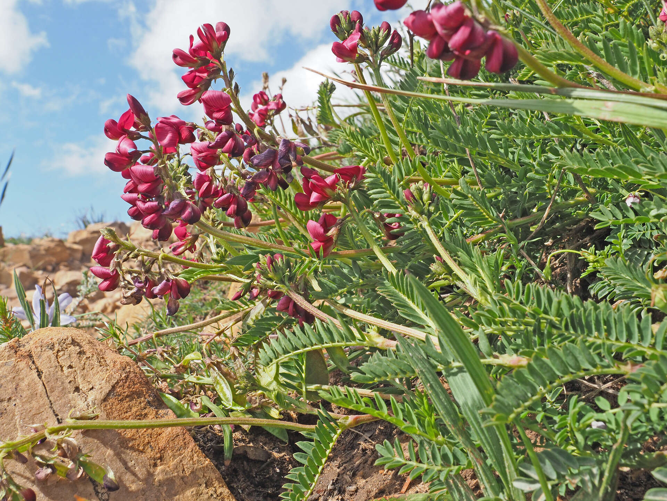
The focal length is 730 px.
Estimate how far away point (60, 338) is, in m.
0.335
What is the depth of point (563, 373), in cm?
22.2
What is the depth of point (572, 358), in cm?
22.2
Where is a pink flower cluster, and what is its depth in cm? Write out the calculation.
Location: (321, 196)
Edge pixels: (315, 254), (335, 169)
Size in the image = sqrt((335 - 315)^2 + (254 - 169)^2) = 87 px
Physical size: about 3.8 cm
Distance from the camera = focal length * physical size / size in the image = 730 * 3.8 / 87 = 31.9 cm
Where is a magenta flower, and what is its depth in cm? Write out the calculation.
Location: (322, 233)
Edge pixels: (320, 256), (324, 214)
Size in the image = sqrt((324 - 320)^2 + (256 - 214)^2) = 42 px
Physical size: about 1.9 cm
Distance from the camera = focal length * physical size / size in the image = 730 * 1.9 / 42 = 33.0 cm
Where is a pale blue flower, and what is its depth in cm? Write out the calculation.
Location: (49, 308)
Edge pixels: (12, 308), (76, 319)
Size in the image = sqrt((76 - 12)^2 + (319 - 308)^2) = 65 px
Physical size: about 4.1 cm
Distance from the camera = focal length * physical size / size in the image = 730 * 4.1 / 65 = 46.0 cm
